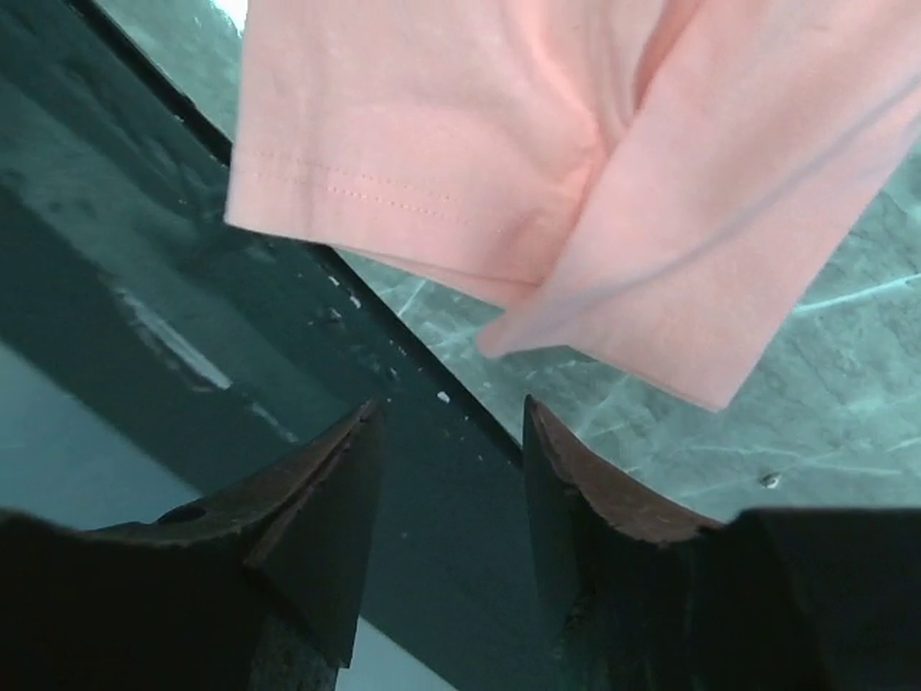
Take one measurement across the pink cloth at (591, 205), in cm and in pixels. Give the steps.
True span ≈ 21.8 cm
Endpoints: (229, 205), (867, 205)
Span in pixels = 867 − 229 = 638 px
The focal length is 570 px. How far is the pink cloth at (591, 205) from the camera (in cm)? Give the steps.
Distance from the camera = focal length × true span ÷ span in pixels = 570 × 21.8 ÷ 638 = 19.5 cm
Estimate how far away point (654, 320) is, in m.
0.213
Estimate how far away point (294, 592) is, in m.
0.077
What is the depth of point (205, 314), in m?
0.214
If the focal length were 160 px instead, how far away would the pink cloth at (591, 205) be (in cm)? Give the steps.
Distance from the camera = focal length × true span ÷ span in pixels = 160 × 21.8 ÷ 638 = 5.5 cm
